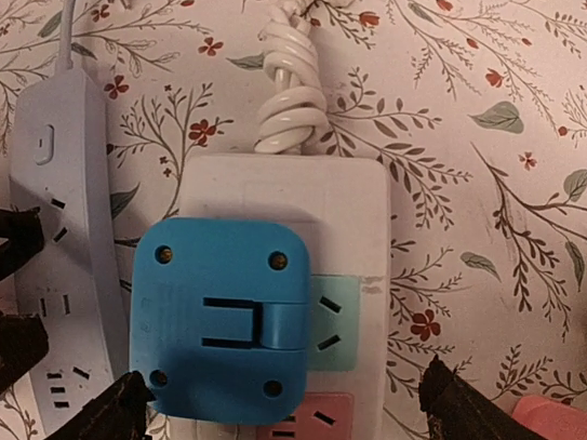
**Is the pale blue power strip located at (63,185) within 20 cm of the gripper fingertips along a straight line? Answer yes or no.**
Yes.

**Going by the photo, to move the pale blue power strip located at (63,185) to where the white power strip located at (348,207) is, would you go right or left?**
Right.

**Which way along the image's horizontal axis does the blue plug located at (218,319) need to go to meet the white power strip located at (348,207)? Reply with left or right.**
Right.

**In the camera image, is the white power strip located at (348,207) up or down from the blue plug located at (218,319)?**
Up.

